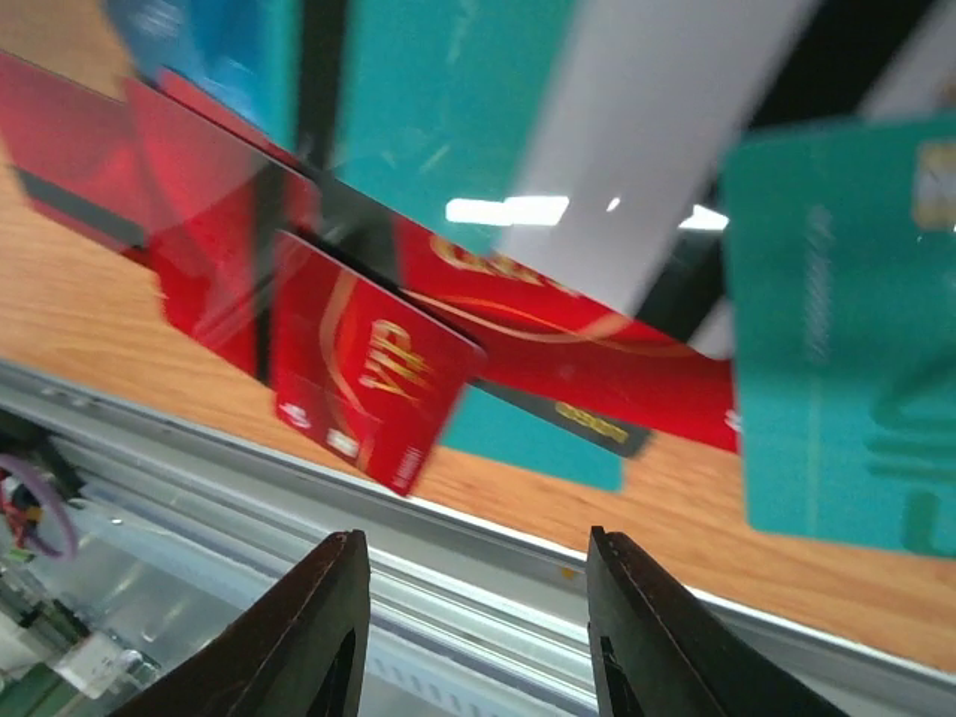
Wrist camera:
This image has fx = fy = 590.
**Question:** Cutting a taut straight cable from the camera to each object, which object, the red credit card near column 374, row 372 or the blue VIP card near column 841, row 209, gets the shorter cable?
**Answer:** the blue VIP card

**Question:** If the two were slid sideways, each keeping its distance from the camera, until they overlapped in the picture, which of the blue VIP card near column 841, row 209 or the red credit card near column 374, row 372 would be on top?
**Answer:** the blue VIP card

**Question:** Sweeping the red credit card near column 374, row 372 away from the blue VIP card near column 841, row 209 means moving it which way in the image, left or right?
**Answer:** left

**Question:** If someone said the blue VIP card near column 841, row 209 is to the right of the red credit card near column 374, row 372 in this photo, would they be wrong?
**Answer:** no

